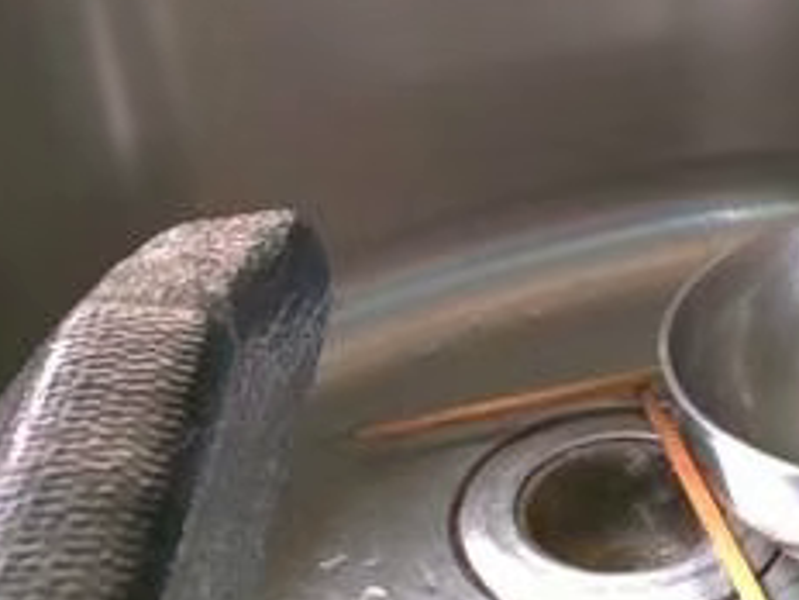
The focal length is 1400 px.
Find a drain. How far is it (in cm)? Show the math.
Position in the image: (580, 539)
Edges: (484, 586), (678, 489)
Apparent size = sqrt((678 - 484)^2 + (586 - 489)^2) = 217 px
Physical size ≈ 7.1 cm
Distance from the camera = focal length * physical size / apparent size = 1400 * 7.1 / 217 = 45.8 cm
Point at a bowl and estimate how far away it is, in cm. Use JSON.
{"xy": [755, 325], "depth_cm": 43.5}
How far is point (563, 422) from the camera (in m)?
0.483
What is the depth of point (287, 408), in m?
0.096
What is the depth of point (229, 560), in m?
0.075
